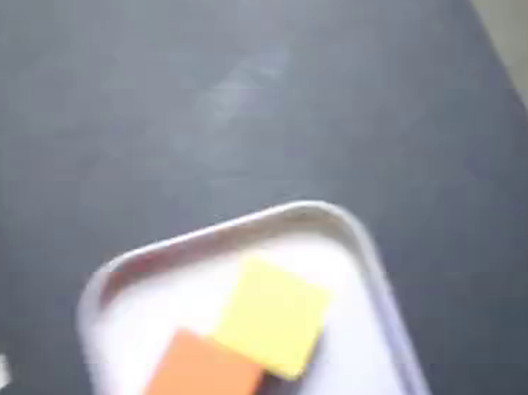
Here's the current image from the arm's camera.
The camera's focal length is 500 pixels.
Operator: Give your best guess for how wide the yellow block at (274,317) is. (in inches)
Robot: 1.0 in
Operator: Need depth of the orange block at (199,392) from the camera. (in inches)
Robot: 5.1 in
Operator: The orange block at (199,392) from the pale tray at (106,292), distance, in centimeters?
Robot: 4.1 cm
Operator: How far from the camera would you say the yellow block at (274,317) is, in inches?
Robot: 5.3 in
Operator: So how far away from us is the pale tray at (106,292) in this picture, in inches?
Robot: 5.7 in
